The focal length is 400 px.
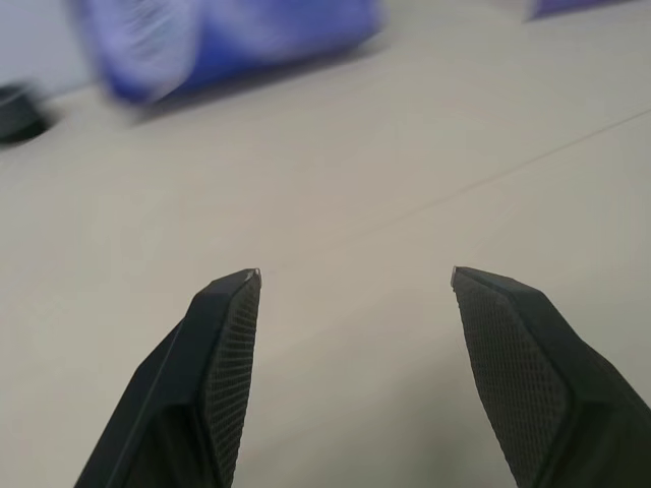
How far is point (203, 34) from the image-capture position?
12.03 inches

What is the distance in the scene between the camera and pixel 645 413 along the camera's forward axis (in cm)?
5.8

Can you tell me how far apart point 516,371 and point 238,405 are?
0.168ft

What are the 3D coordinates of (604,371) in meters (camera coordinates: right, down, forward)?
(0.043, 0.019, 0.060)

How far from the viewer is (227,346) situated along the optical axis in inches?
2.75

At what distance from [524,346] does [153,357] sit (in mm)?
63

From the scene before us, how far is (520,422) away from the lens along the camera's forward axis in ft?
0.230

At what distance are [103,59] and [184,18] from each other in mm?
67

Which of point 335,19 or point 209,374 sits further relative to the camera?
point 335,19

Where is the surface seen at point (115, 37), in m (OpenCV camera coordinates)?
(-0.152, -0.151, 0.287)

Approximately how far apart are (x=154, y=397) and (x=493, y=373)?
63mm

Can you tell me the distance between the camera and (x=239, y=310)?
0.079 m

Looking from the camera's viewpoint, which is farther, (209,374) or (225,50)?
(225,50)

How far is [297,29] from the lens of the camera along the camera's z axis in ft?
1.084

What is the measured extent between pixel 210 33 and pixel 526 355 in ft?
1.068

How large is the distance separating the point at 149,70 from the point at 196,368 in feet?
1.006

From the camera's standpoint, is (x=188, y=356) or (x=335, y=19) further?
(x=335, y=19)

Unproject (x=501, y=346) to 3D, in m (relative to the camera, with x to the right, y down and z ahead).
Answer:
(0.034, 0.019, 0.076)

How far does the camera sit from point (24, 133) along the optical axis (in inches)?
14.27

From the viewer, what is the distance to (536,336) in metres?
0.066

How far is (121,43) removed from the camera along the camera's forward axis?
0.289 m
